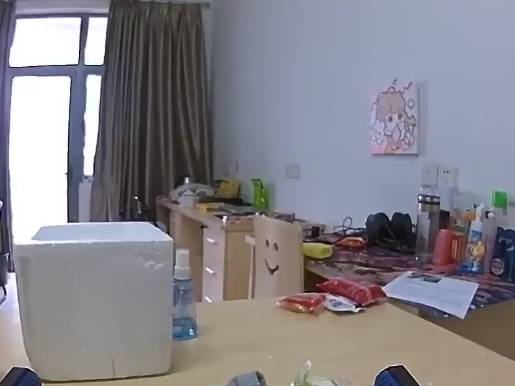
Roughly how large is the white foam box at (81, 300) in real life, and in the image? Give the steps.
True size ~ 17.0 cm
Edges: (18, 303), (173, 298)
Size in the image = sqrt((173 - 18)**2 + (303 - 298)**2) = 155 px
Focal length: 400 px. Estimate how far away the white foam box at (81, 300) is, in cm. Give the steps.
Depth = focal length * true size / size in the image = 400 * 17.0 / 155 = 43.9 cm
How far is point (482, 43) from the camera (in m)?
0.965
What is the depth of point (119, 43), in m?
3.434
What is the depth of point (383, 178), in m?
1.574
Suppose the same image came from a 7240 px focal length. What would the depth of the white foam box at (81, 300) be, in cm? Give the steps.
Depth = focal length * true size / size in the image = 7240 * 17.0 / 155 = 794.1 cm
